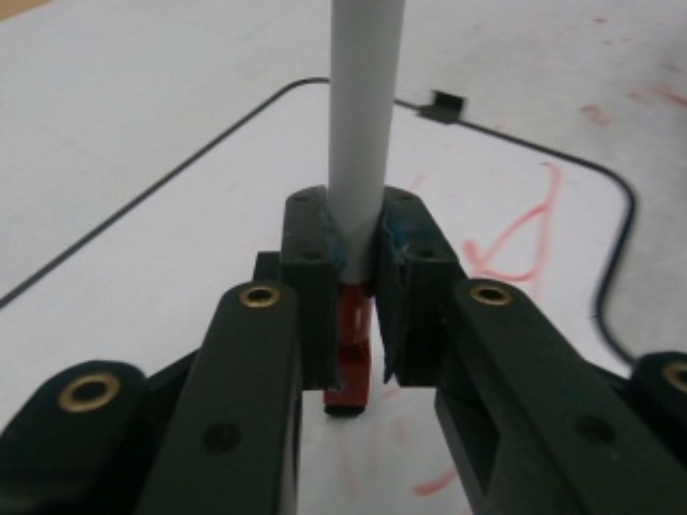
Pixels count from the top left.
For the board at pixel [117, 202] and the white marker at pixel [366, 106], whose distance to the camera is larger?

board

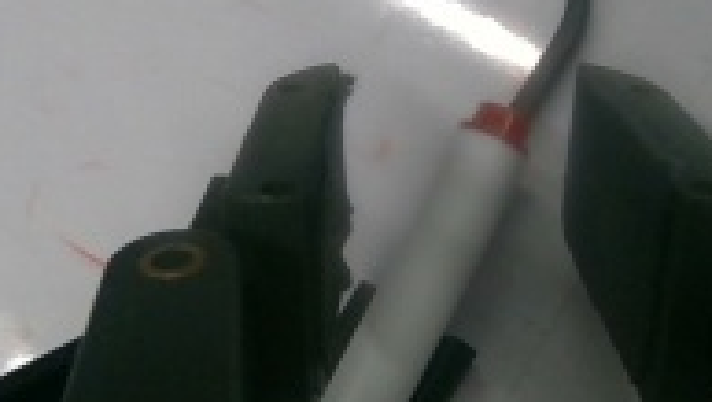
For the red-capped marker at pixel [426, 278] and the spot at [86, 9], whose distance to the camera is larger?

spot at [86, 9]

